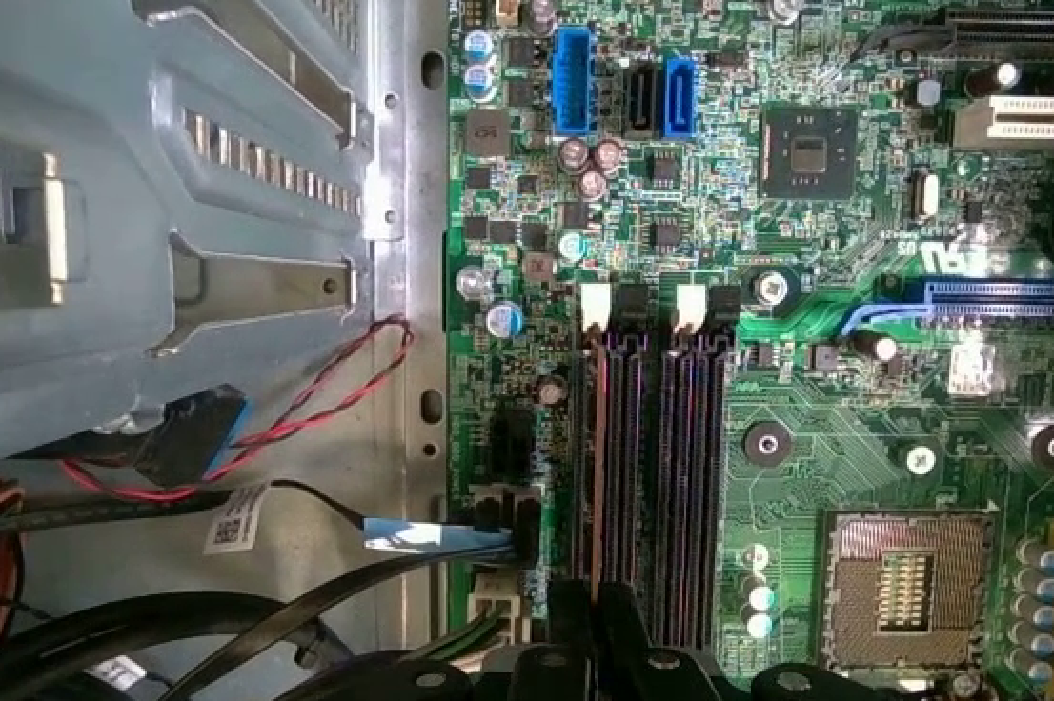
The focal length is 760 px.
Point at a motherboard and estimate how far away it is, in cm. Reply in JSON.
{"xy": [797, 233], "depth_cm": 18.2}
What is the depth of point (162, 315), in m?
0.077
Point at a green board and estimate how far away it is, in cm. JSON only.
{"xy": [971, 393], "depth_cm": 18.9}
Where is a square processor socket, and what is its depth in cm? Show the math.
Pixel: (904, 570)
Endpoints: (826, 590), (980, 590)
Apparent span = 980 - 826 = 154 px
Physical span ≈ 4.0 cm
Distance = focal length * physical span / apparent span = 760 * 4.0 / 154 = 19.7 cm
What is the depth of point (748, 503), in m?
0.191
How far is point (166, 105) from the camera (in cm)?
8.0
